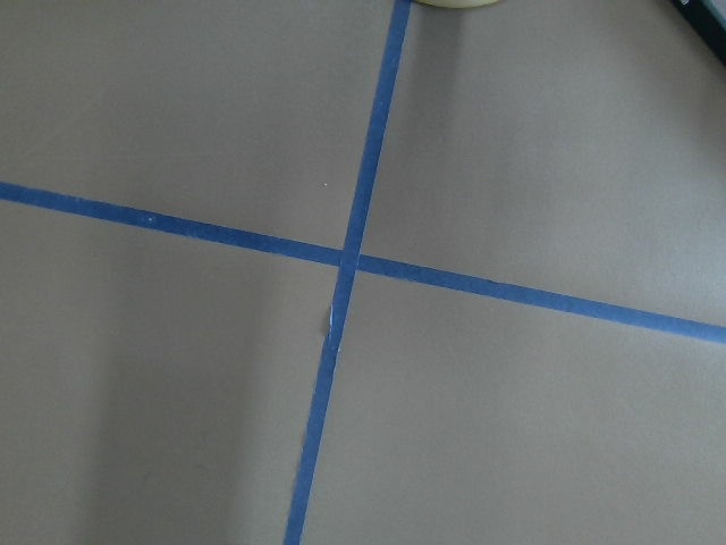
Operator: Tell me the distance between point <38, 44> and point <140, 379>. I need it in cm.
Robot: About 20.2 cm.
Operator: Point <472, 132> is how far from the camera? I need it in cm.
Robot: Roughly 31.4 cm from the viewpoint.
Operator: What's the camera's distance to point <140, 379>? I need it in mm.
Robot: The depth is 310 mm.
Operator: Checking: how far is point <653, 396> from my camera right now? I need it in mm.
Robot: Somewhere near 327 mm.
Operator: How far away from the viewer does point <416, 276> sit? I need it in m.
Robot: 0.316 m, roughly.
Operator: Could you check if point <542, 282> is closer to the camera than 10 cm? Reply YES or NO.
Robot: NO
